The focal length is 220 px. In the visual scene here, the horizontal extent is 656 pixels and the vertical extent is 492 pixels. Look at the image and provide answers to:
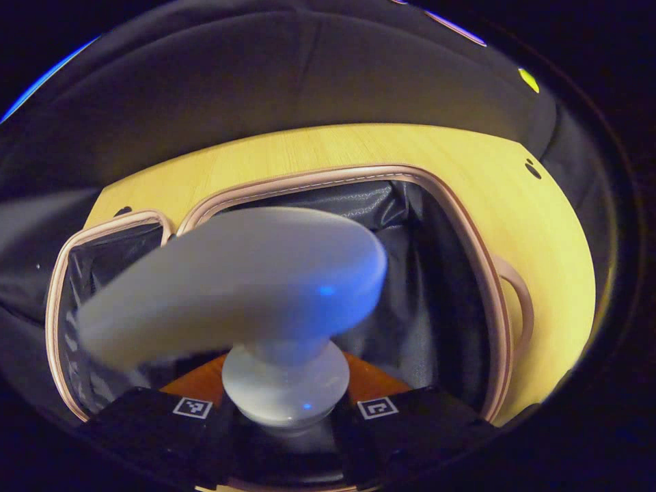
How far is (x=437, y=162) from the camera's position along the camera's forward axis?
0.322m

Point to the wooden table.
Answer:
[540, 225]

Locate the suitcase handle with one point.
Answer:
(526, 304)

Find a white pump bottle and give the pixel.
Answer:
(254, 288)

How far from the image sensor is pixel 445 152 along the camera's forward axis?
33.9 cm

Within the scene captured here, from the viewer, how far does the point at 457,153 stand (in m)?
0.345

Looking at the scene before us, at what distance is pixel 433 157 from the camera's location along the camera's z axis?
0.326 meters

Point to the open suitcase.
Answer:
(465, 247)

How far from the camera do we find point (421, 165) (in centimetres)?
31.4
